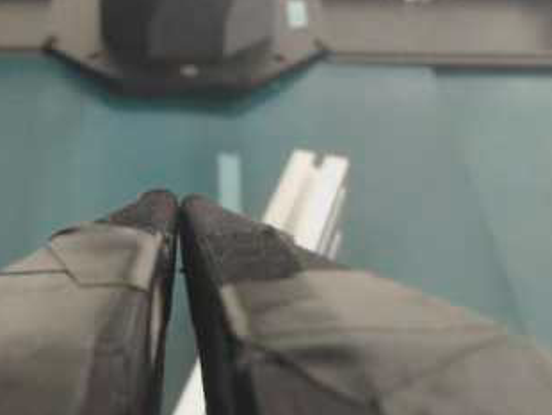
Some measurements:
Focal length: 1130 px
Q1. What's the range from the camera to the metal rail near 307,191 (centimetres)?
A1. 62.3 centimetres

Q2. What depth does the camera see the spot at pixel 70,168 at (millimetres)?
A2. 668 millimetres

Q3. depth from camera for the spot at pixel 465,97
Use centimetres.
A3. 79.6 centimetres

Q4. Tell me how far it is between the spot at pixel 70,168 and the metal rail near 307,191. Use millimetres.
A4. 147 millimetres

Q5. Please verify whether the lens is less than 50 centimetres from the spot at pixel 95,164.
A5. No

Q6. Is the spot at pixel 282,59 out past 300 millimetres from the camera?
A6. Yes

